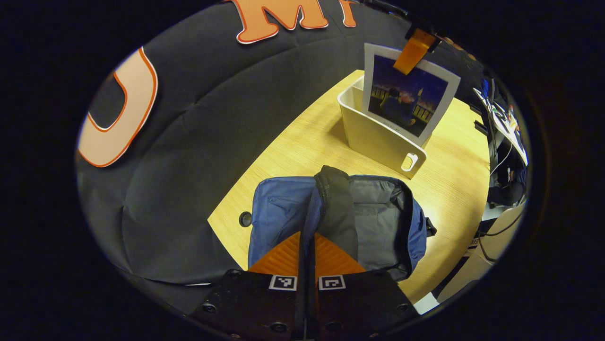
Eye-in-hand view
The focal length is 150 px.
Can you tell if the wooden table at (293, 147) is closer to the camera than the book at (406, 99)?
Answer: no
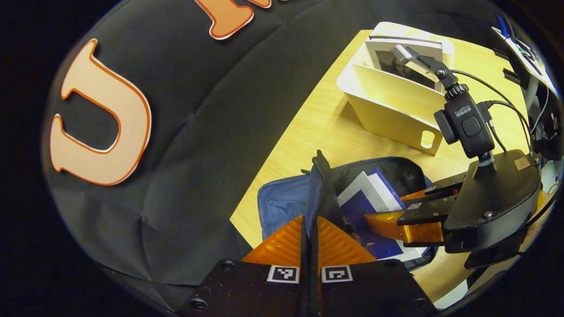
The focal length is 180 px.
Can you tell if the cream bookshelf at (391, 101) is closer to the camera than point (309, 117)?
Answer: yes
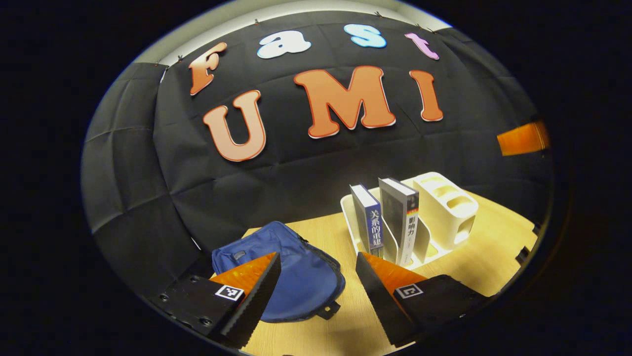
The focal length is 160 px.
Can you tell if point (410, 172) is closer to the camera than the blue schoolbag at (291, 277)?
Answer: no
